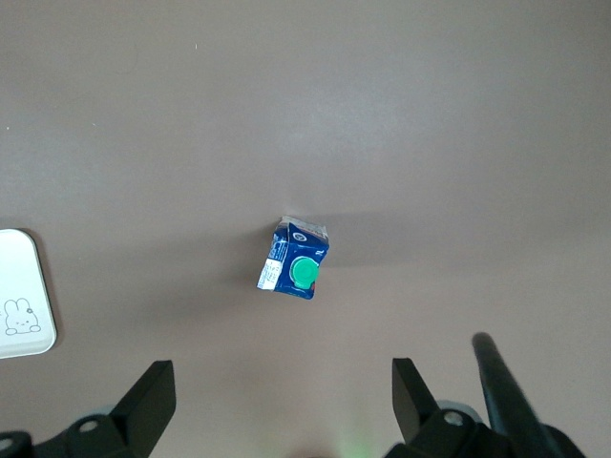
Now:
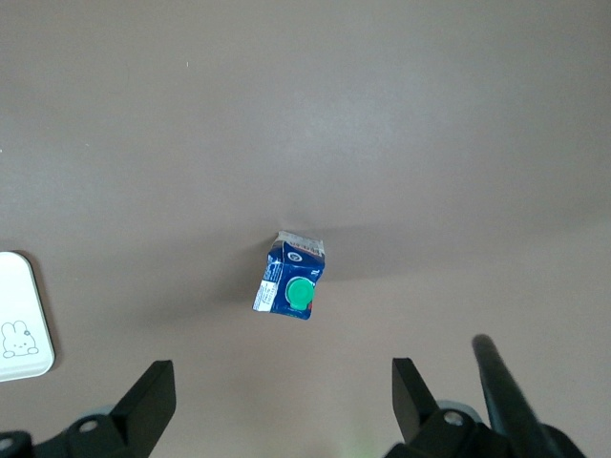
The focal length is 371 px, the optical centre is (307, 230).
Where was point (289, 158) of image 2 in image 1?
[295, 144]
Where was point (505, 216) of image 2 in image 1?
[506, 207]
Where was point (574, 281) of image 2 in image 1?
[572, 273]
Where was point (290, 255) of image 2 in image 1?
[295, 235]
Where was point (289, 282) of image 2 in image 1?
[294, 262]
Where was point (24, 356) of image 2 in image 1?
[26, 334]
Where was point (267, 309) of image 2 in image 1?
[271, 287]
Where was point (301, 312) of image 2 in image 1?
[304, 291]
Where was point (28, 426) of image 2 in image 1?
[28, 404]
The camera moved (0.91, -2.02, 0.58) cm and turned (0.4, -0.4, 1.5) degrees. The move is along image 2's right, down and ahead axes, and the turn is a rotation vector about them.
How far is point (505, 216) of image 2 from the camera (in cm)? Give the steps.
Match in image 1: (506, 207)
Lens distortion: small
With the camera's turn undone = (506, 207) rotated by (-0.4, 0.4, -1.5) degrees = (509, 204)
Shift in y = 204 − 216 = -12 px
Pixels from centre = 204 − 230 = -26 px
Depth = (focal length × move down − pixels from centre × move ahead) / shift = (371 × (-2.02) − (-26) × 0.58) / (-12) = (-749.42 − (-15.08)) / (-12) = -734.34 / (-12) = 61.2 cm
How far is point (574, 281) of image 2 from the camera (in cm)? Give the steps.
Match in image 1: (572, 273)
Lens distortion: small
With the camera's turn undone = (572, 273) rotated by (-0.4, 0.4, -1.5) degrees = (577, 269)
Shift in y = 269 − 281 = -12 px
Pixels from centre = 269 − 230 = 39 px
Depth = (focal length × move down − pixels from centre × move ahead) / shift = (371 × (-2.02) − 39 × 0.58) / (-12) = (-749.42 − 22.62) / (-12) = -772.04 / (-12) = 64.3 cm
